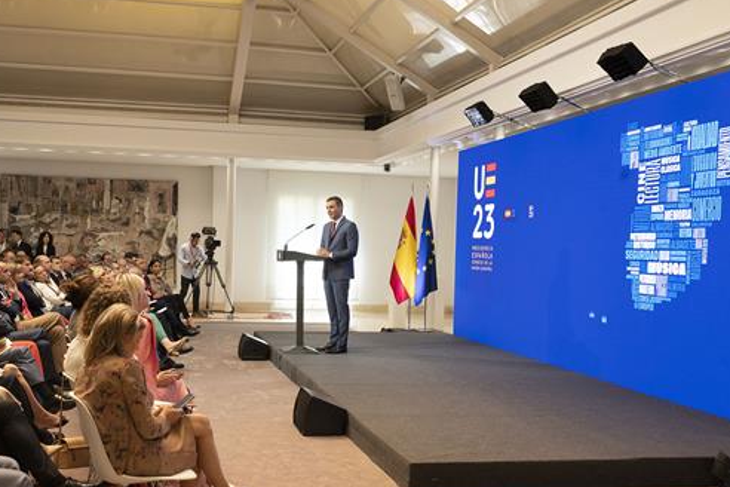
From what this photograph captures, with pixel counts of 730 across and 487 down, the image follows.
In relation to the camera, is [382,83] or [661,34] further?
[382,83]

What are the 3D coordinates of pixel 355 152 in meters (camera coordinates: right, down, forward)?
(-0.17, -1.55, 15.31)

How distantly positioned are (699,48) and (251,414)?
4.15m

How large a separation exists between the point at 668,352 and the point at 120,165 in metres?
12.6

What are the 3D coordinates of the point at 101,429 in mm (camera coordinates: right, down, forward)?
(-1016, 718, 3386)

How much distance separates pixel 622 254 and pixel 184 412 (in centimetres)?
496

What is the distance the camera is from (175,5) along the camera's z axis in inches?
491

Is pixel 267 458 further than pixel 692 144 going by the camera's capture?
No

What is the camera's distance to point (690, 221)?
672cm

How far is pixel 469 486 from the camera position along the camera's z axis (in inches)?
186

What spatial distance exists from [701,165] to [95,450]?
196 inches

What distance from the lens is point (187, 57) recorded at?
1348 centimetres

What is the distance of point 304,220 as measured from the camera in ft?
59.2

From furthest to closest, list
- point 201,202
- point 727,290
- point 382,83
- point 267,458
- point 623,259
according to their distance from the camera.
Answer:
point 201,202 → point 382,83 → point 623,259 → point 727,290 → point 267,458

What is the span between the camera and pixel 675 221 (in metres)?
6.92

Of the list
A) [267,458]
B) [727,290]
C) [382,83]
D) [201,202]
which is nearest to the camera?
[267,458]

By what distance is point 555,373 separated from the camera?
8.34 meters

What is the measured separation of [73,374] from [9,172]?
44.7ft

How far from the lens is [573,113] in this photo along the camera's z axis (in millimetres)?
9136

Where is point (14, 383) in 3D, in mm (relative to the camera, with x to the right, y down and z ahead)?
(-1897, 757, 4732)

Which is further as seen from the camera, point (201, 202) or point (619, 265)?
point (201, 202)

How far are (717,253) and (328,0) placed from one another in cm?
711

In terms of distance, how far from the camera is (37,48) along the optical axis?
13.0m
